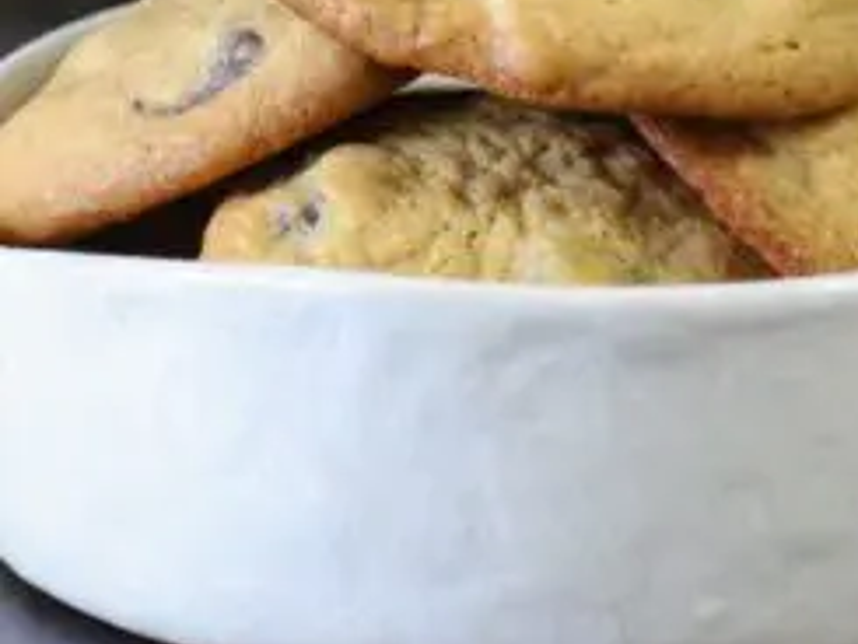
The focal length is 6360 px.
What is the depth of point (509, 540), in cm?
58.9
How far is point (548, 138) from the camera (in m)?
0.619
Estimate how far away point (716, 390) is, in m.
0.586
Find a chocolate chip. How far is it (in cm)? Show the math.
Pixel: (215, 75)
Edge pixels: (152, 117), (264, 40)
Apparent size = √((264 - 152)² + (117 - 40)²) = 136 px
True size ≈ 1.3 cm
Distance from the camera = focal length · true size / apparent size = 6360 · 1.3 / 136 = 60.8 cm
